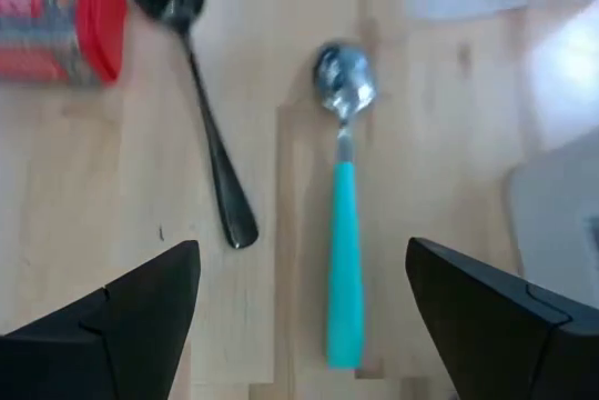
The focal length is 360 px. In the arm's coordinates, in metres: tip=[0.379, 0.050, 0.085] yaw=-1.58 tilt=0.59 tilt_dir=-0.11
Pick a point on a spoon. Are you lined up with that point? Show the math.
Spoon: at (344, 83)
Going straight down, the gripper lands at: (284, 269)
Error right in the image ≈ 0.036 m
Error up in the image ≈ 0.109 m
Image right, in the arm's axes = (cos(yaw), sin(yaw)) = (cos(-1.58), sin(-1.58)) = (-0.009, -1.000)
Image up, in the arm's axes = (-sin(yaw), cos(yaw)) = (1.000, -0.009)
Move = error right * image right + error up * image up = 0.036 * (-0.009, -1.000) + 0.109 * (1.000, -0.009) = (0.109, -0.037) m
Goal = tip + move = (0.379, 0.050) + (0.109, -0.037) = (0.488, 0.013) m
Distance to move = sqrt(0.109^2 + (-0.037)^2) = 0.115 m
Lined up (within 0.02 m)? 0.115 >= 0.02, so no
